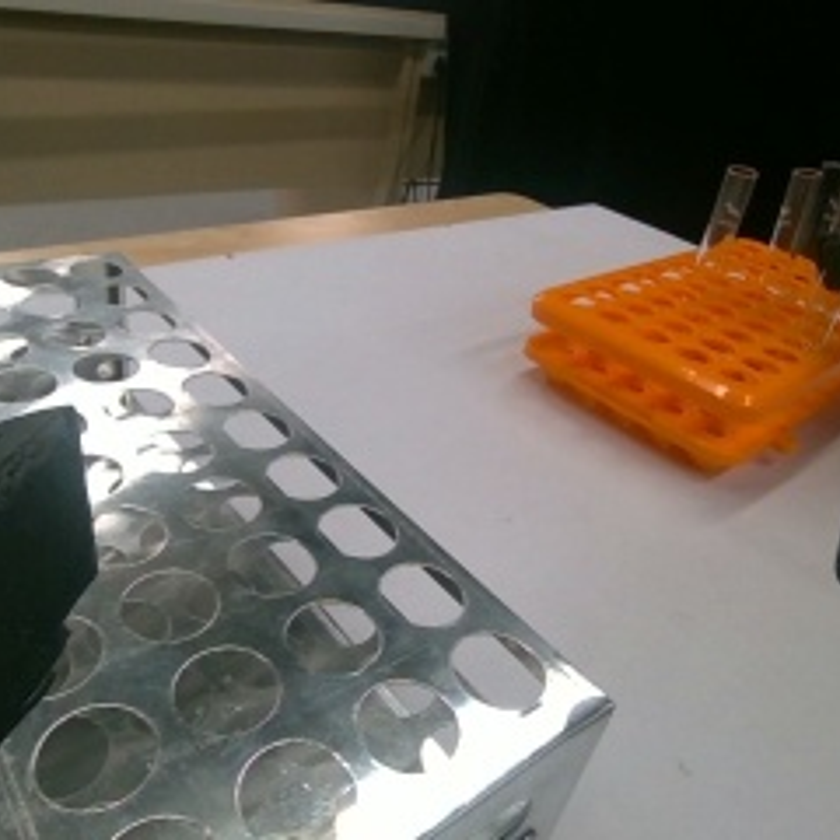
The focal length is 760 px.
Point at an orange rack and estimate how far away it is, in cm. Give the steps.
Pixel: (708, 348)
Edges: (549, 290), (839, 394)
Span in pixels = √((839 - 549)² + (394 - 290)²) = 308 px
Actual span ≈ 16.3 cm
Depth = focal length · actual span / span in pixels = 760 · 16.3 / 308 = 40.2 cm
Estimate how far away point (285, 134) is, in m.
1.768
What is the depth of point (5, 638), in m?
0.072
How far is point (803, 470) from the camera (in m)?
0.372
